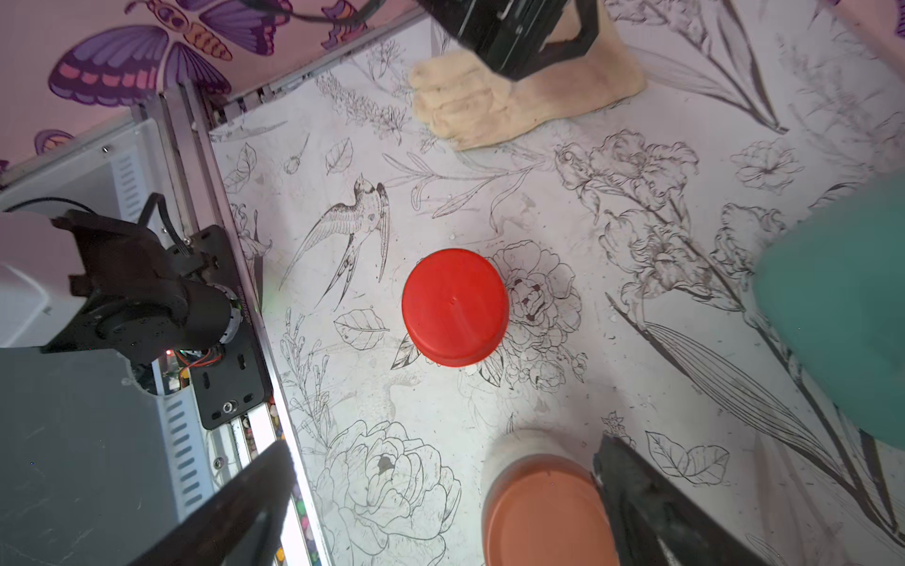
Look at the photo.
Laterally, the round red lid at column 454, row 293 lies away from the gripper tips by 0.4 centimetres to the right.
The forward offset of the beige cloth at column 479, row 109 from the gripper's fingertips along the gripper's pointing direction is 34.0 centimetres.
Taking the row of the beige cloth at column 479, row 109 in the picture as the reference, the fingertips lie below it.
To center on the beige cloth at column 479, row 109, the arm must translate right.
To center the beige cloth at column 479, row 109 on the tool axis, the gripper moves 3.6 centimetres to the right and 8.6 centimetres up.
